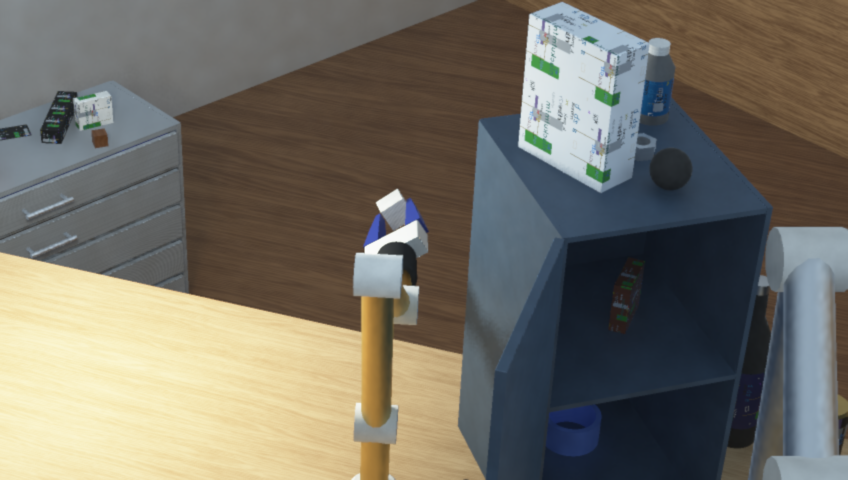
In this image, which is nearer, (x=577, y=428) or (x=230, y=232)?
(x=577, y=428)

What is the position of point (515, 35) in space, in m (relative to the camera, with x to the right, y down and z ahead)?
(0.311, -0.696, 5.468)

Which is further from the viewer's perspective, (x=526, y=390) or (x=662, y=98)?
(x=662, y=98)

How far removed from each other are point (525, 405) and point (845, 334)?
2.329m

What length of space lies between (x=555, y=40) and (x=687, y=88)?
125.68 inches

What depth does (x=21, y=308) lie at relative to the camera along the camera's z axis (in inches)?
110.37

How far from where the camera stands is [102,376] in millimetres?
2656

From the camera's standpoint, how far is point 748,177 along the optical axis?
474.4 cm

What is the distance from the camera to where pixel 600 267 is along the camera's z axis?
97.46 inches

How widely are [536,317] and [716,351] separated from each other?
0.481 metres

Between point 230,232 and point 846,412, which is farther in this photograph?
point 230,232

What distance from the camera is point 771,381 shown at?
7.098 feet

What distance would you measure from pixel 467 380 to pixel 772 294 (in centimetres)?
194.1

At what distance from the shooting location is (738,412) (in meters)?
2.531

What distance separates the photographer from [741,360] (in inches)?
88.72

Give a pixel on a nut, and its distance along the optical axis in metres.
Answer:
(645, 147), 2.192 metres

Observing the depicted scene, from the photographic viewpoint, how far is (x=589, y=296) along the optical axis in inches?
94.87

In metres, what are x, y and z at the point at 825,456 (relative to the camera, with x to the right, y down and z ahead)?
(0.461, 0.249, 1.844)
